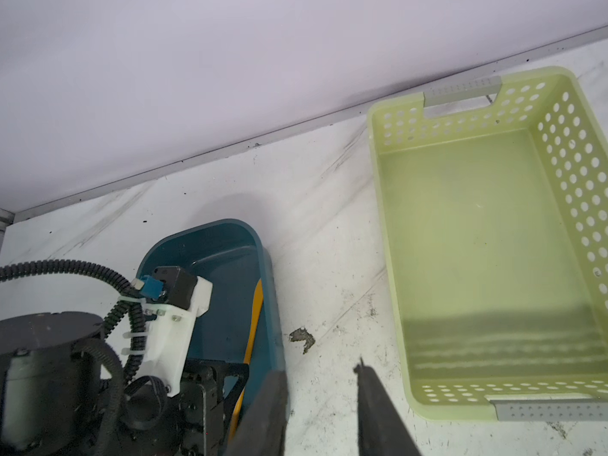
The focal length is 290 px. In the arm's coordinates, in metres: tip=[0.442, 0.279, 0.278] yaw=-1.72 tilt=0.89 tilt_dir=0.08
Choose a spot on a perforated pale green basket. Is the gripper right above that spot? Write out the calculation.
Perforated pale green basket: at (543, 323)
Going straight down, the gripper lands at: (376, 356)
Offset right in the image ≈ 0.171 m
Offset up in the image ≈ 0.029 m
Image right, in the arm's axes = (cos(yaw), sin(yaw)) = (cos(-1.72), sin(-1.72)) = (-0.149, -0.989)
Image up, in the arm's axes = (-sin(yaw), cos(yaw)) = (0.989, -0.149)
Move = offset right × image right + offset up × image up = 0.171 × (-0.149, -0.989) + 0.029 × (0.989, -0.149) = (0.003, -0.173) m
Goal = tip + move = (0.442, 0.279) + (0.003, -0.173) = (0.445, 0.106) m
Distance to move = √(0.003² + (-0.173)²) = 0.173 m
Lined up (within 0.02 m)? 0.173 ≥ 0.02, so no
